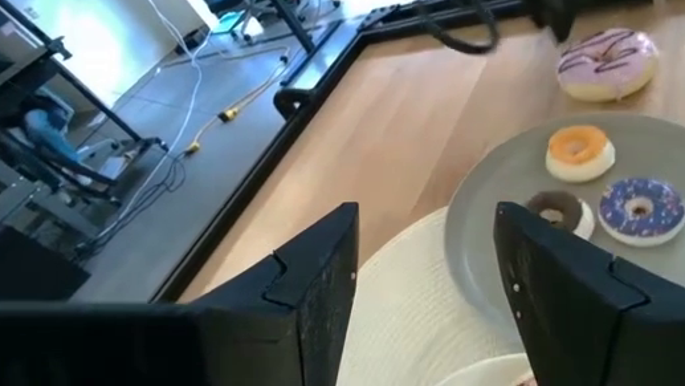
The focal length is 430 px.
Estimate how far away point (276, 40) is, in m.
4.379
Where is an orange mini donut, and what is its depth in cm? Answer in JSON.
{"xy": [582, 150], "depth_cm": 32.9}
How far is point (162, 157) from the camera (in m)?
3.540
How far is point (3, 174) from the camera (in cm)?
273.0
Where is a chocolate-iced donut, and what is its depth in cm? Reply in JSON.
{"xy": [561, 208], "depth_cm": 30.1}
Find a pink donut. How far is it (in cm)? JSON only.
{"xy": [608, 64], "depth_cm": 39.1}
